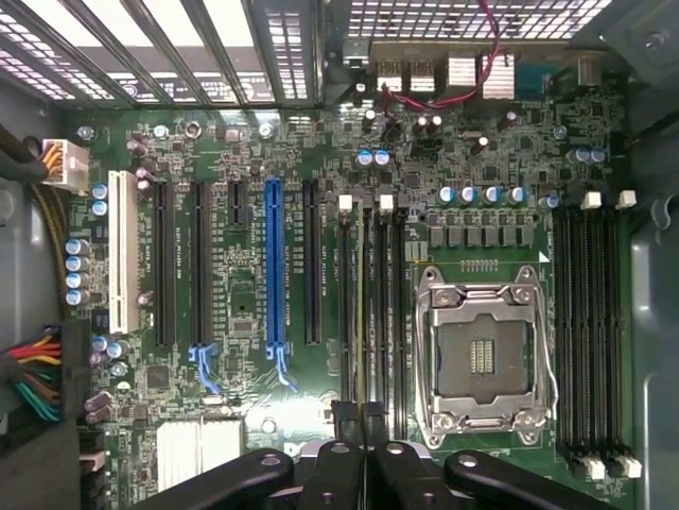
> Estimate how far from the lens the motherboard @ (245, 320) is. Report lengths in centimeters. Return JSON.
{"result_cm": 23.6}
> In this photo, does point (389, 285) lie less than 16 centimetres from the point the shot was taken from? Return JSON.
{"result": false}
> How far from the camera would you say the processor socket @ (483, 356) is? Report lengths in centimeters. Return JSON.
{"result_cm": 23.8}
> What's the depth of point (335, 318) in this frame? Report lengths in centimeters. Return JSON.
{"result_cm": 23.7}
> What's the distance to point (221, 264) from the camera position? Report lengths in centimeters. Return JSON.
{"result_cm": 23.6}
> Work out how far point (187, 341) is from the camera's viewpoint. Report lengths in centimeters. Return JSON.
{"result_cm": 23.4}
